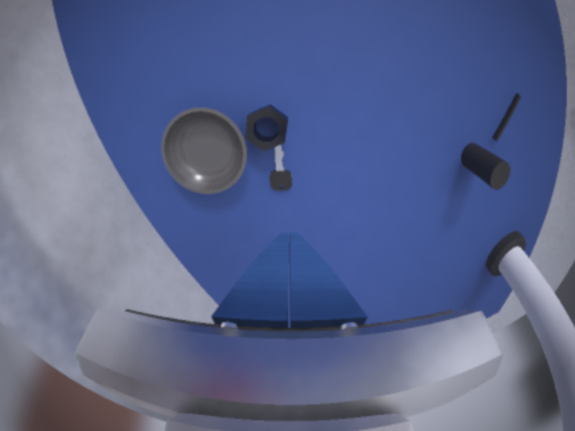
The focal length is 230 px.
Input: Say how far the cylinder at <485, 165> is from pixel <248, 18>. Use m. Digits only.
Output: 0.241
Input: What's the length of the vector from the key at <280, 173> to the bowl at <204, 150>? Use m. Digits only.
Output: 0.073
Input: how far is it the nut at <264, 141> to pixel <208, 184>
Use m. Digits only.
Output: 0.067
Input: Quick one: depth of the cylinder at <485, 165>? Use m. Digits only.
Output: 0.156
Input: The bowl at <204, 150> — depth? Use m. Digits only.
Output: 0.193
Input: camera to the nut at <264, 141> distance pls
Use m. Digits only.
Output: 0.178
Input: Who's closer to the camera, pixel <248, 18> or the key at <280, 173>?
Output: pixel <248, 18>
